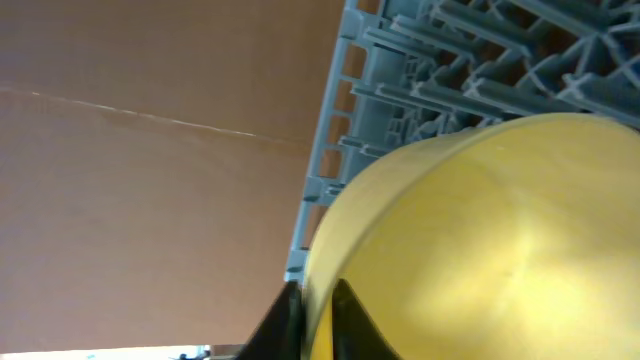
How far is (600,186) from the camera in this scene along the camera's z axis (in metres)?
0.119

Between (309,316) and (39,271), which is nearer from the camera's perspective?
(309,316)

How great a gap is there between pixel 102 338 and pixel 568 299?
0.683 metres

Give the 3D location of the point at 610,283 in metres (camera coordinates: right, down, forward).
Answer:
(0.115, 0.041, 0.128)

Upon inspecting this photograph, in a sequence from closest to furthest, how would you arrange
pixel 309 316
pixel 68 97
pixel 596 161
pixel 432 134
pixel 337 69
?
pixel 309 316 < pixel 596 161 < pixel 432 134 < pixel 337 69 < pixel 68 97

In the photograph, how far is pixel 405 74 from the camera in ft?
1.140

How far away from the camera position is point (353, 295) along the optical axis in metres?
0.080

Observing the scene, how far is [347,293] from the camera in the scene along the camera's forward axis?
81 mm

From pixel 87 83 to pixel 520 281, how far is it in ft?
1.870

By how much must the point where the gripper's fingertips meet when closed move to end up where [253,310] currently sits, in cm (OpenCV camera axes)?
(-13.0, 21.9, 53.7)

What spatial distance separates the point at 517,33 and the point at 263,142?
40.9 centimetres

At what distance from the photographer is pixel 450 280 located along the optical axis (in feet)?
0.490

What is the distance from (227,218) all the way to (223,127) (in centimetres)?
15.9

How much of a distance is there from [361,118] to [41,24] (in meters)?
0.454

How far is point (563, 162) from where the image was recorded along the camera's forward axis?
0.118 metres

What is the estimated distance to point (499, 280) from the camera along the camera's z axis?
0.492ft

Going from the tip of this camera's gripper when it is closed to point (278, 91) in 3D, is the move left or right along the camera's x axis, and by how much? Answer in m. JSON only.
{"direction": "left", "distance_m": 0.070}

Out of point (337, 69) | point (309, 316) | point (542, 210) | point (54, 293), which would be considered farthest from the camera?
point (54, 293)

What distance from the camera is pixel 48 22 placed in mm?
439

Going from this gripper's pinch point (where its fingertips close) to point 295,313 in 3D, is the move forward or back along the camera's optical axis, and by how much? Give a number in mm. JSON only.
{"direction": "back", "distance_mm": 21}

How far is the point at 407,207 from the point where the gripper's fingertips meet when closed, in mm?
53

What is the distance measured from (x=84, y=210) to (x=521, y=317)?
587mm

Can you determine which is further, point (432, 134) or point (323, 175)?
point (323, 175)

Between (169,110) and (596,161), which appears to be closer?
(596,161)

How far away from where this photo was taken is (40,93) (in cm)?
45.6

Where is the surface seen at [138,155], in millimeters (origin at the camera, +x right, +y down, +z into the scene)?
(-288, -40, 511)

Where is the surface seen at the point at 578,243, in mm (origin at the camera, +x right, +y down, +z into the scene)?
(107, 26, 133)
